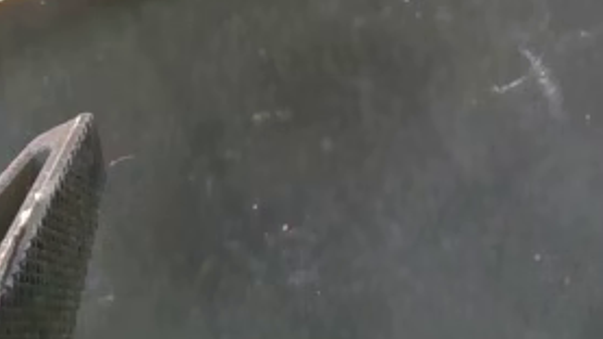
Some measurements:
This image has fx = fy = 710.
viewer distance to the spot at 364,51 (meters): 0.279
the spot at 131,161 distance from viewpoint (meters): 0.261
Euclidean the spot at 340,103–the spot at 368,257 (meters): 0.060
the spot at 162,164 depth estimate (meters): 0.262
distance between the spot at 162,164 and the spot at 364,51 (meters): 0.091
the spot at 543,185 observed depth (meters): 0.280
